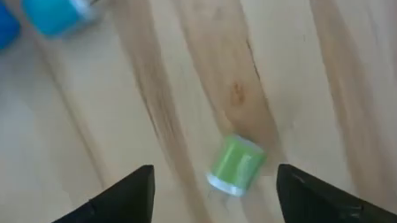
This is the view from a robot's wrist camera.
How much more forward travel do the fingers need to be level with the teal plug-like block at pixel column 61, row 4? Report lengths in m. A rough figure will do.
0.09 m.
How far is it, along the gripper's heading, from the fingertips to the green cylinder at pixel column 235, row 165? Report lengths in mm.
84 mm.
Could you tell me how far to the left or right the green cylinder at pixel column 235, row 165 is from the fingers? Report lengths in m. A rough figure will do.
0.02 m to the right.
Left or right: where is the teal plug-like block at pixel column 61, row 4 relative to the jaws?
Left.
